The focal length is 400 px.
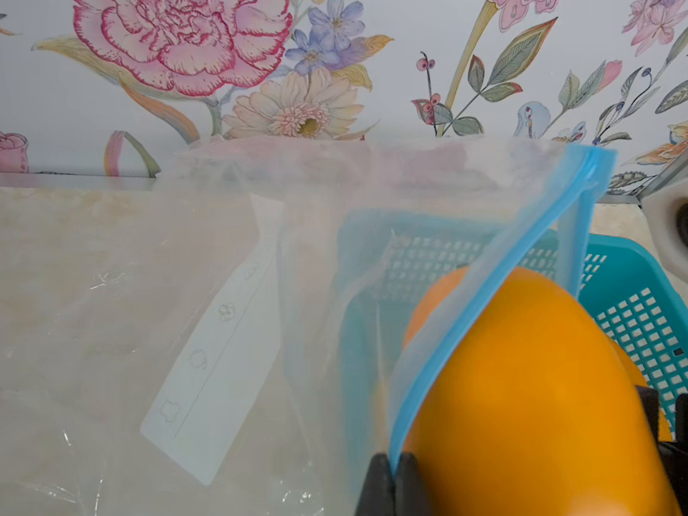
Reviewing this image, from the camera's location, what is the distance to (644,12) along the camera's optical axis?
1.277 feet

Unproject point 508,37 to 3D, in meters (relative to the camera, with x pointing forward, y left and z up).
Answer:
(0.387, -0.169, 0.212)

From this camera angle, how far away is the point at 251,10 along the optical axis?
33.4 centimetres

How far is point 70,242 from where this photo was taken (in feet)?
1.23

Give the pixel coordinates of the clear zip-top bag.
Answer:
(262,305)

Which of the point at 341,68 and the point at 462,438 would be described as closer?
the point at 462,438

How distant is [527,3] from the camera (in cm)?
36.3

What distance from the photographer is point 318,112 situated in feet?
1.38

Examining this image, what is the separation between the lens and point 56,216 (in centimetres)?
38.6

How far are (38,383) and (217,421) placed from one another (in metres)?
0.12

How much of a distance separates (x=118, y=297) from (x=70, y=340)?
0.141 ft

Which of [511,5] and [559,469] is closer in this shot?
[559,469]

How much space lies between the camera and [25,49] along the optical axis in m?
0.34

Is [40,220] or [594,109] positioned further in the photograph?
[594,109]

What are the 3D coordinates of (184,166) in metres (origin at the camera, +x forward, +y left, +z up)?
(0.434, 0.160, 0.088)

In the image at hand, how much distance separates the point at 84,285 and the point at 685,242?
40.0 cm

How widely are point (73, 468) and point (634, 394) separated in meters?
0.33

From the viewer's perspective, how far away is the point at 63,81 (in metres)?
0.36
